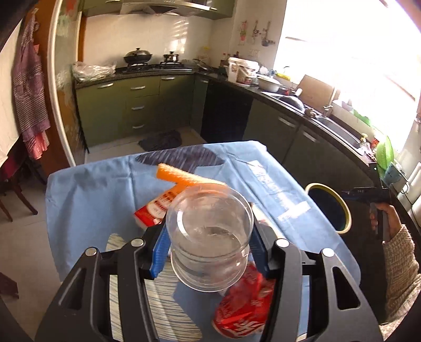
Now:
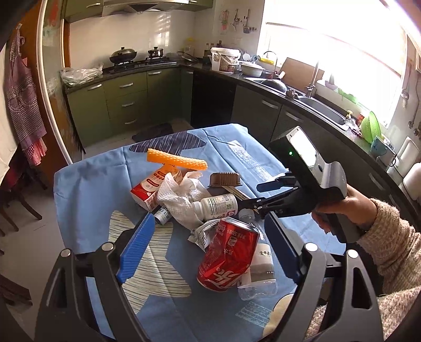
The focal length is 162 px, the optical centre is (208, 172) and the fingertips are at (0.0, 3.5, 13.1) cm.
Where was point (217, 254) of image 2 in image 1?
[241, 302]
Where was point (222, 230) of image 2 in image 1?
[253, 277]
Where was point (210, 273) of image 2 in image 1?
[230, 321]
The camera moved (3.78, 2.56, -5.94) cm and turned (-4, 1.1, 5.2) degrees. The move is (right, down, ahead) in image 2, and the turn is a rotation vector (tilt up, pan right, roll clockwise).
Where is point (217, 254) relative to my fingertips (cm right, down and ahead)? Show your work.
In image 1: (241, 302)
Lens distortion: too large to triangulate
Depth by eye: about 19.8 cm
Right of the camera: about 1.1 cm
Down from the camera: about 11.1 cm
From the fingertips = (right, down, depth) - fingertips = (1.1, 11.1, 19.8) - (0.0, 3.5, 13.1) = (1.1, 7.6, 6.7) cm
Between the fingers? no
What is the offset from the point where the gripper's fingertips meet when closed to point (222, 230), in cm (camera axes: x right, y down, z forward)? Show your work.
In image 1: (253, 277)
Lens distortion: too large to triangulate
Depth by eye: about 20.7 cm
Right of the camera: about 1.8 cm
Down from the camera: about 7.7 cm
From the fingertips = (right, down, depth) - fingertips = (1.8, 7.7, 20.7) - (0.0, 3.5, 13.1) = (1.8, 4.2, 7.6) cm
Between the fingers? no
